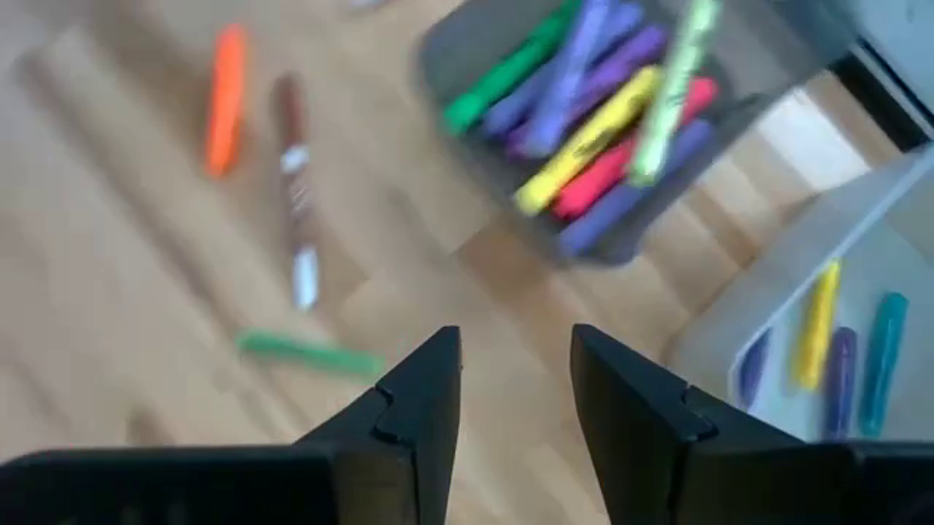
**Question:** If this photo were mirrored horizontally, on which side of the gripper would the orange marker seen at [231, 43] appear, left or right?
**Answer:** right

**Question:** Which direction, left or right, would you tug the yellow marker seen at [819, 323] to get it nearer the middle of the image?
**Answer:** left

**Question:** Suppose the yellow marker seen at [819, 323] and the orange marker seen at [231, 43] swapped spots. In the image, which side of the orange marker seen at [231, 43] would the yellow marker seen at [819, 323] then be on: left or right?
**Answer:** left

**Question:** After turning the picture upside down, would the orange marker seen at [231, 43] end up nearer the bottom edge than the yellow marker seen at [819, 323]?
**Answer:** yes

